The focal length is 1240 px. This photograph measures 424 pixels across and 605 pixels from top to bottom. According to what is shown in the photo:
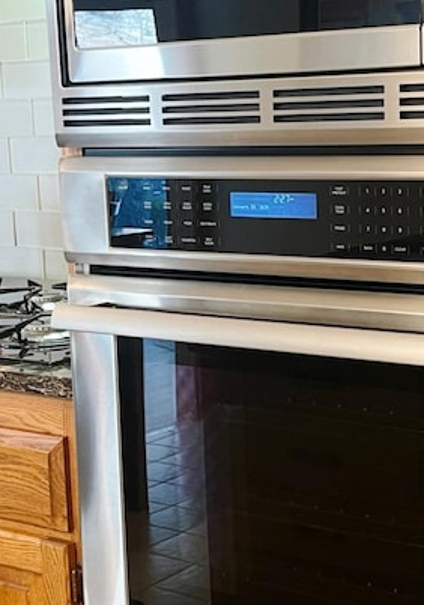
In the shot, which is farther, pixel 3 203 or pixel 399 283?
pixel 3 203

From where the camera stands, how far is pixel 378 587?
1484mm

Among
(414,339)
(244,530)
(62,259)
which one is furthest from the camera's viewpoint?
(62,259)

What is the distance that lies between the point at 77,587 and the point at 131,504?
241mm

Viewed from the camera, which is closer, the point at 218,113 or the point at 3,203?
the point at 218,113

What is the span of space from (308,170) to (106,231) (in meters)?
0.35

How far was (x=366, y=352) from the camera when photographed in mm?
1393

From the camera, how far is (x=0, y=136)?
9.03 ft

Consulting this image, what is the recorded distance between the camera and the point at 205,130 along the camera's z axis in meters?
1.55

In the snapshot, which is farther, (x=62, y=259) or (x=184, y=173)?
(x=62, y=259)

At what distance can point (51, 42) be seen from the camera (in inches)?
67.0

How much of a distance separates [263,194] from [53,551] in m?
0.69

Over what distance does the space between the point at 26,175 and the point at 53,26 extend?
41.5 inches

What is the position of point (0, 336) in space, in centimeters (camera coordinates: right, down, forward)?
(-35, 6, 210)

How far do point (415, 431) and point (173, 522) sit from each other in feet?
1.37

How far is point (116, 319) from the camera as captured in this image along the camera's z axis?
166cm

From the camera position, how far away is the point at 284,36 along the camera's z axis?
4.74 ft

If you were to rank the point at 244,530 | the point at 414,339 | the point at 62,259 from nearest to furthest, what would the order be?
the point at 414,339 → the point at 244,530 → the point at 62,259

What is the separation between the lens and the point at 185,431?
5.40 feet

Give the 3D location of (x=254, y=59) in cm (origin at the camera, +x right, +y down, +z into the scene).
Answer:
(5, -29, 148)

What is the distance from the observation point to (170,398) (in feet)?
5.42

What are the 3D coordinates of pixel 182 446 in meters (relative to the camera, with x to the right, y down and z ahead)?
(-0.04, 0.19, 1.65)

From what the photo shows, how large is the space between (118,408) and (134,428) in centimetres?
3
